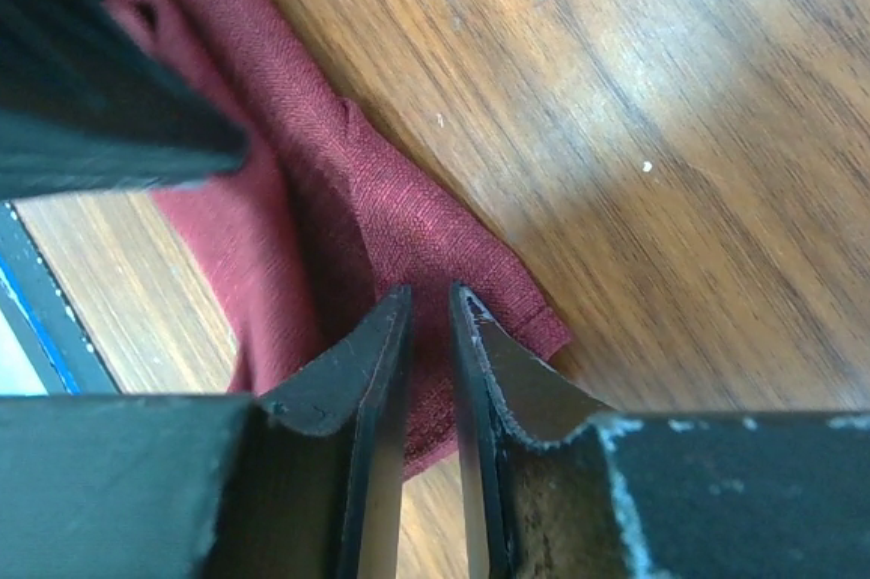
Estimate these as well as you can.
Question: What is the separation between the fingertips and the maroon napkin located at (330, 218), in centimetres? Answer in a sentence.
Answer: The distance from the fingertips to the maroon napkin is 3.7 centimetres.

